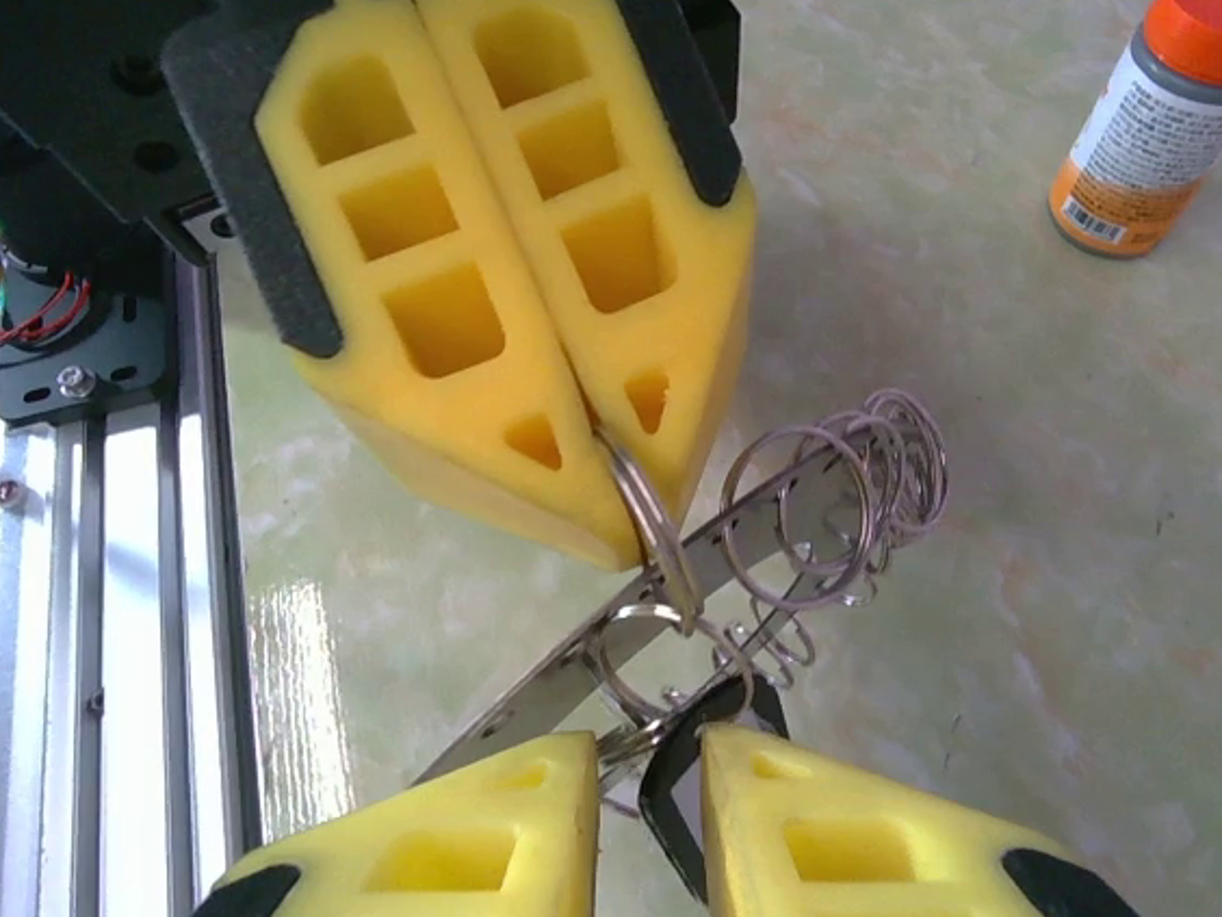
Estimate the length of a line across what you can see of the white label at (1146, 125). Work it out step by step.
Real size ~ 4.7 cm
Edges: (1100, 102), (1214, 159)
Size in pixels = sqrt((1214 - 1100)**2 + (159 - 102)**2) = 127 px
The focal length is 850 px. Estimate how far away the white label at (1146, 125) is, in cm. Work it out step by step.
Depth = focal length * real size / size in pixels = 850 * 4.7 / 127 = 31.5 cm
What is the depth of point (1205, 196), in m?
0.387
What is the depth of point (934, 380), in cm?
34.4
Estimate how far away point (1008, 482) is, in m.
0.321
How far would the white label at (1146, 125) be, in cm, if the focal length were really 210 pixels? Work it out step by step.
Depth = focal length * real size / size in pixels = 210 * 4.7 / 127 = 7.8 cm
